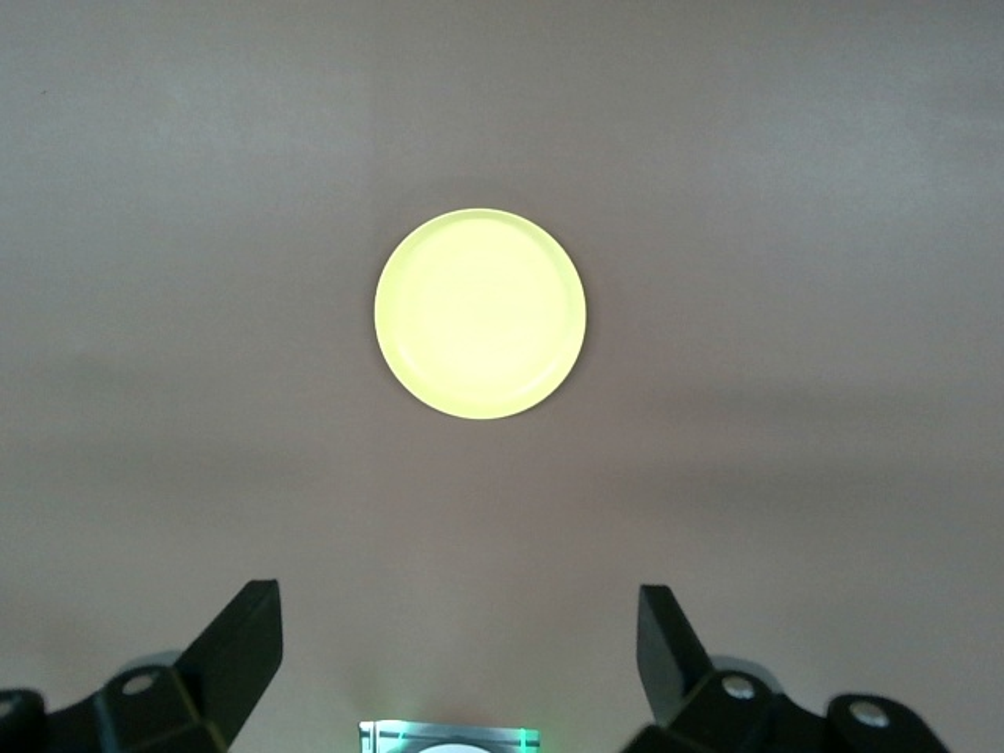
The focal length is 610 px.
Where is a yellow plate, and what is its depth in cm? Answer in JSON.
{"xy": [479, 312], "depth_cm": 54.6}
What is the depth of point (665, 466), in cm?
57.9
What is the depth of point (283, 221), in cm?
53.6
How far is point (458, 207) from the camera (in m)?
0.531
